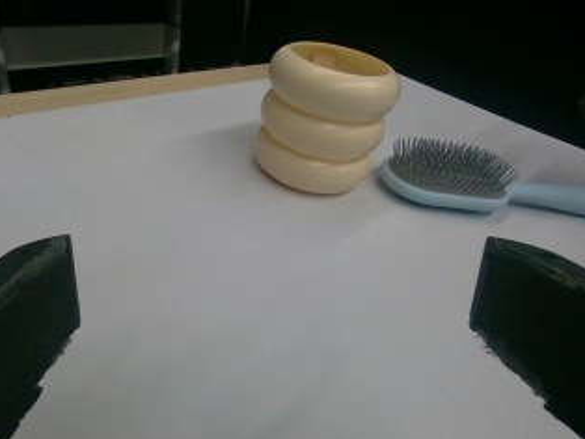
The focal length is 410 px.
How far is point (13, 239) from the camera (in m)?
0.244
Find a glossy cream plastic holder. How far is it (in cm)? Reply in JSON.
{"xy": [332, 95], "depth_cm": 28.1}
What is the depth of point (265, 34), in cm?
161.4
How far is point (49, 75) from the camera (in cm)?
159.9
